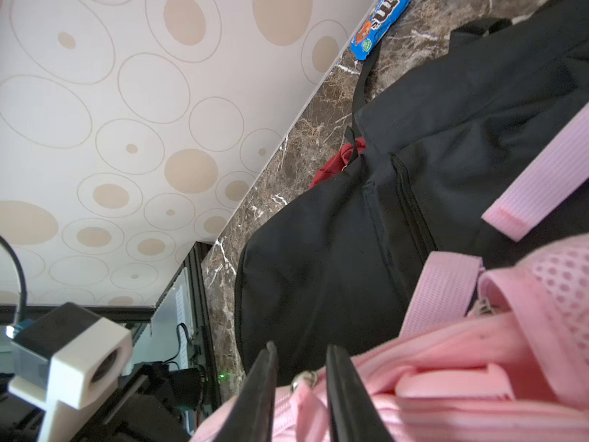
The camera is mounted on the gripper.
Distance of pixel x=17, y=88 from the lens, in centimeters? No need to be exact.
The camera is 36 centimeters from pixel x=17, y=88.

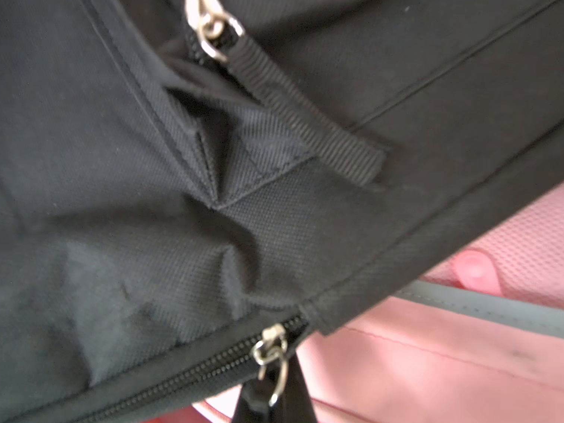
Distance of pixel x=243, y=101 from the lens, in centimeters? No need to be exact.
The camera is 7 centimeters from pixel x=243, y=101.

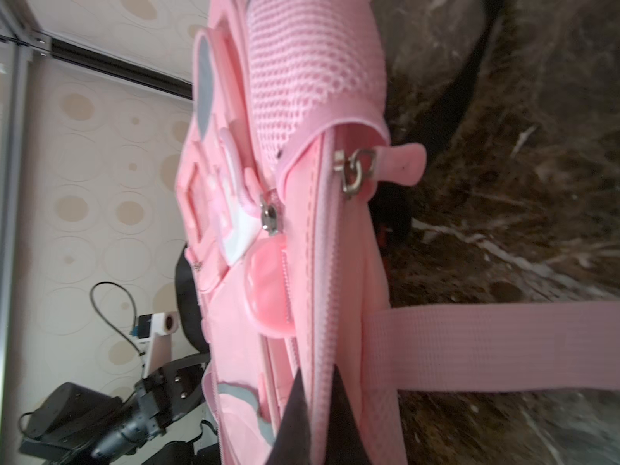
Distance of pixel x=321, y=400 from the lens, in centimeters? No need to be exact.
The camera is 7 centimeters from pixel x=321, y=400.

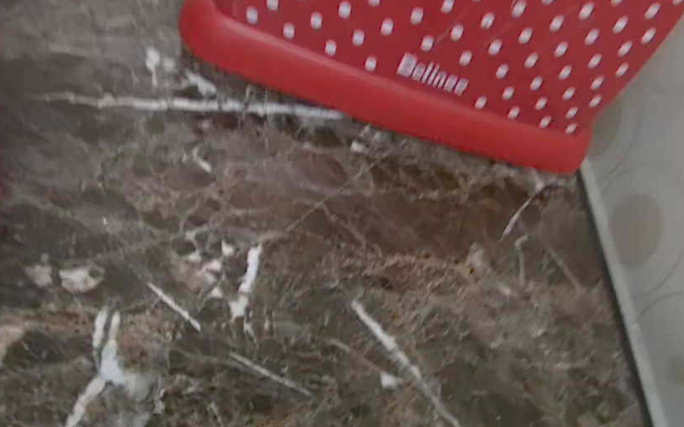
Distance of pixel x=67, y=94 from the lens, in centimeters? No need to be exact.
The camera is 30 centimeters from pixel x=67, y=94.

